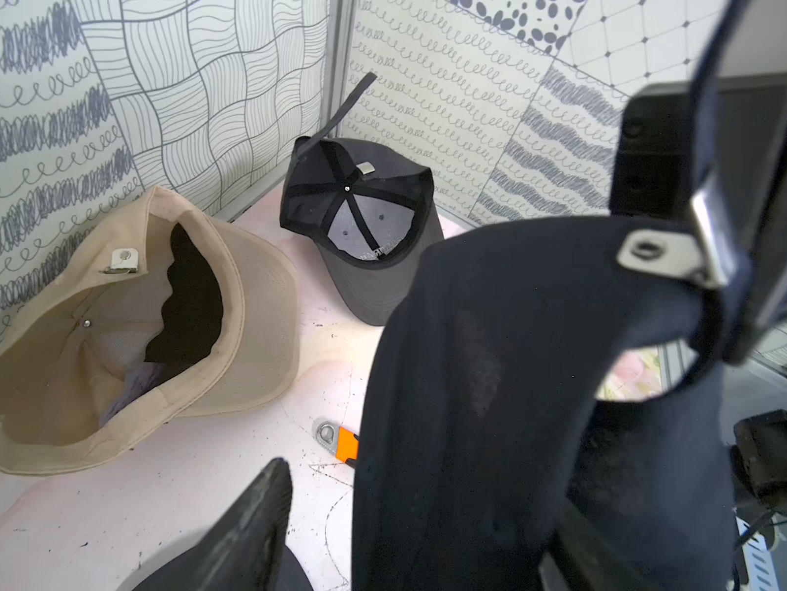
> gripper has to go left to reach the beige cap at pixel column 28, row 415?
yep
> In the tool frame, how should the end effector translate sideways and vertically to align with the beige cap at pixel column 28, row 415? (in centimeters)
28.6 centimetres to the left; 10.9 centimetres down
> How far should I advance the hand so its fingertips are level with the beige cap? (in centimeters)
12.3 centimetres
